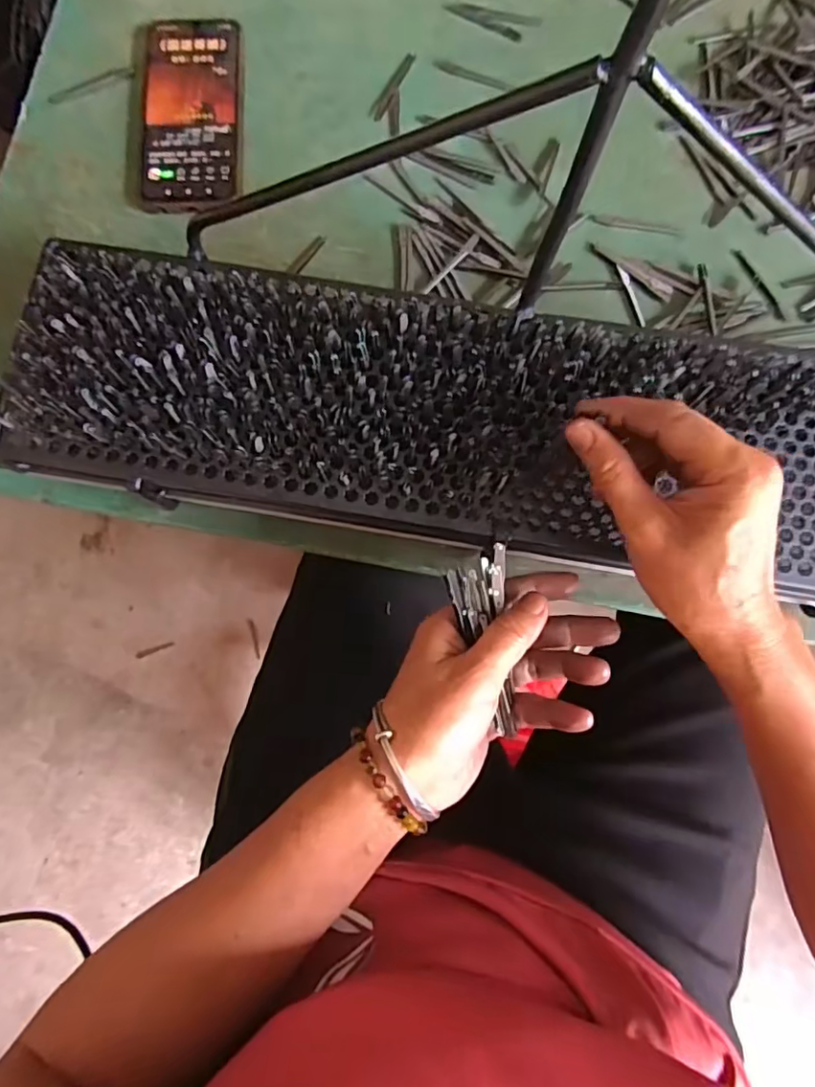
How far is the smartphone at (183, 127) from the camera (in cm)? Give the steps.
Opposite edges: (193, 20), (188, 211)
True size parallel to the image plane ≈ 14.6 cm
Size in pixels = sqrt((193 - 188)^2 + (211 - 20)^2) = 191 px
Focal length ≈ 580 px
Depth = focal length * true size / size in pixels = 580 * 14.6 / 191 = 44.3 cm
